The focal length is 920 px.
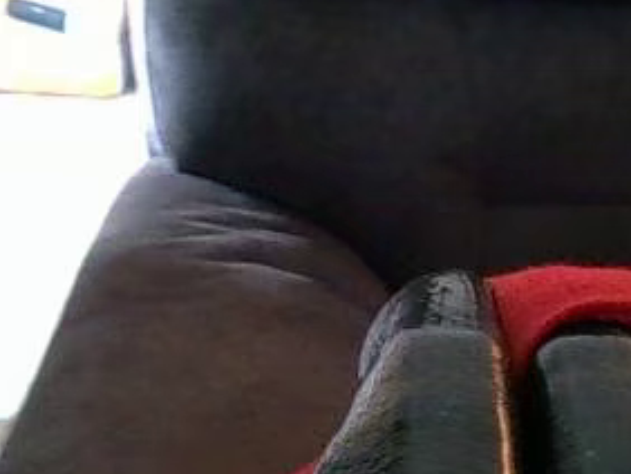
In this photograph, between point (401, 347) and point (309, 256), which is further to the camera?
point (309, 256)

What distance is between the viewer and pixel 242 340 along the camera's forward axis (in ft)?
1.973

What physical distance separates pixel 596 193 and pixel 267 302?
363mm

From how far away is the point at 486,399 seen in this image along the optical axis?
65mm

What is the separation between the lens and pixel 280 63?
2.651 feet

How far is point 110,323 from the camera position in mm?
614

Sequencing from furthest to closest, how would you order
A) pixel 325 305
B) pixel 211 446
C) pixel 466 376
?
1. pixel 325 305
2. pixel 211 446
3. pixel 466 376

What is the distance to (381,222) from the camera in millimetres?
823

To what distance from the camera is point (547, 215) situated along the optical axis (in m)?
0.838

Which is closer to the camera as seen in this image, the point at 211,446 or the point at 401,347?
the point at 401,347

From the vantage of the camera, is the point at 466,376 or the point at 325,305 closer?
the point at 466,376

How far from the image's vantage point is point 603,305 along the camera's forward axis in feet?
0.254

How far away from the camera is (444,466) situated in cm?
5.9

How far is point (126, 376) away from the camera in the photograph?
0.556m

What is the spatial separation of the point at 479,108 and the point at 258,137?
0.202 meters

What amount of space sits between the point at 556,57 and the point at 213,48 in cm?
31.0

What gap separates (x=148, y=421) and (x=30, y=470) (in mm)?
64

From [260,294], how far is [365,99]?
236 millimetres

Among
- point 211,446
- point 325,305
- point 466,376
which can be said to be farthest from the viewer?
point 325,305

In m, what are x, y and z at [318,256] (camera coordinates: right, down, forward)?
(0.005, 0.016, 0.772)

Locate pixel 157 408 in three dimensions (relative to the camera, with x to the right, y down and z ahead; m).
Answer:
(-0.088, 0.097, 0.529)

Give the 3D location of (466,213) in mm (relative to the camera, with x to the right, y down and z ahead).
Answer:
(140, -21, 830)

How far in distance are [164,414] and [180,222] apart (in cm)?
26.7
